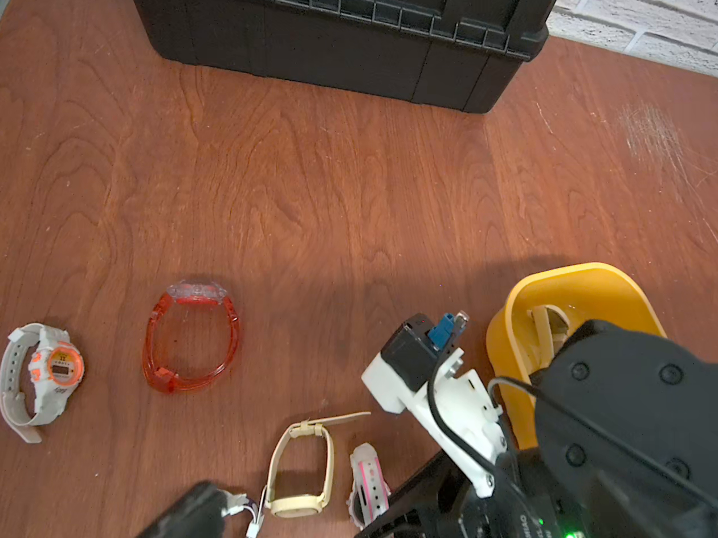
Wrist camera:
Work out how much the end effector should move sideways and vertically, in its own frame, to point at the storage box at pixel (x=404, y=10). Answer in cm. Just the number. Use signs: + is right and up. (-0.6, 13.0)
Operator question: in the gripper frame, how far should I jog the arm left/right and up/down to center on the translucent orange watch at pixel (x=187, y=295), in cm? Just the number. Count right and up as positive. (-16.9, -5.9)
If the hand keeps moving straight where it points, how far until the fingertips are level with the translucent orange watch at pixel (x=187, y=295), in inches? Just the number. 7.4
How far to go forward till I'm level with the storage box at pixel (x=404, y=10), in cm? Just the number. 36.4
